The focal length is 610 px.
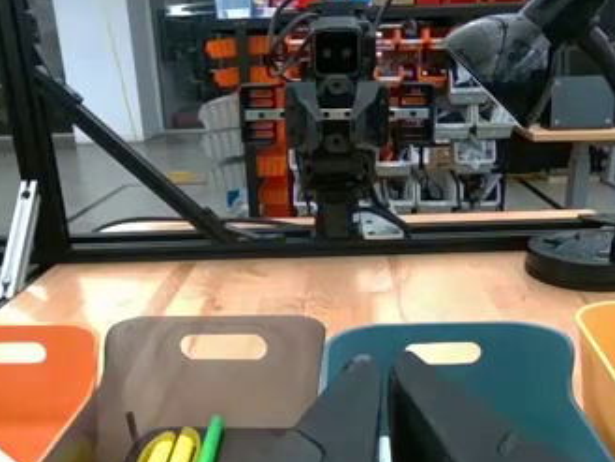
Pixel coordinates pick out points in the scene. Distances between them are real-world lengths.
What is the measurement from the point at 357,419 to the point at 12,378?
0.386 meters

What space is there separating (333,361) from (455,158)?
2444mm

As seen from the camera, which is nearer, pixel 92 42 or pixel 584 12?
pixel 584 12

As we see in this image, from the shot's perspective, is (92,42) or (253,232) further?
(92,42)

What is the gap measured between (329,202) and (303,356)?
390 millimetres

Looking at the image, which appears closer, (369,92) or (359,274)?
(369,92)

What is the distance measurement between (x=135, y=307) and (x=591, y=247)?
49.4 cm

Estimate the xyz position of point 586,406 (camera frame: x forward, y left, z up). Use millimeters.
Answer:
(347, -166, -104)

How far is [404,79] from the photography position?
2.721 meters

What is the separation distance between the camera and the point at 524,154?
3036mm

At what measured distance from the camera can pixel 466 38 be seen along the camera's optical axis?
0.590 meters

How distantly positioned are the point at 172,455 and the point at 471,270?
1.442 ft

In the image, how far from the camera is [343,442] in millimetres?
68

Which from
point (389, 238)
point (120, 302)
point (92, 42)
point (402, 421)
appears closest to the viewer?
point (402, 421)

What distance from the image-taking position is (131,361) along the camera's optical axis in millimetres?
394

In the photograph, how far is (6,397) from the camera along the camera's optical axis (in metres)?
0.399

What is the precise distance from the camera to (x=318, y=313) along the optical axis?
59.9 cm

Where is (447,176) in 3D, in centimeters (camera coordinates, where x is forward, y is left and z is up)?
(281.1, -65.2, 24.8)

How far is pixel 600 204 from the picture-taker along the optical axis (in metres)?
3.149

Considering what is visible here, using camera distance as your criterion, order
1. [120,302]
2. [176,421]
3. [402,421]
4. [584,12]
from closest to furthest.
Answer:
[402,421] → [176,421] → [584,12] → [120,302]

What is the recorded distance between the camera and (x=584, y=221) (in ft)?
2.620

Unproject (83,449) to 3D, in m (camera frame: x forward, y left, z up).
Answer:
(0.352, 0.133, -0.130)

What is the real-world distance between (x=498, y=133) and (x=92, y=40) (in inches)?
135.50
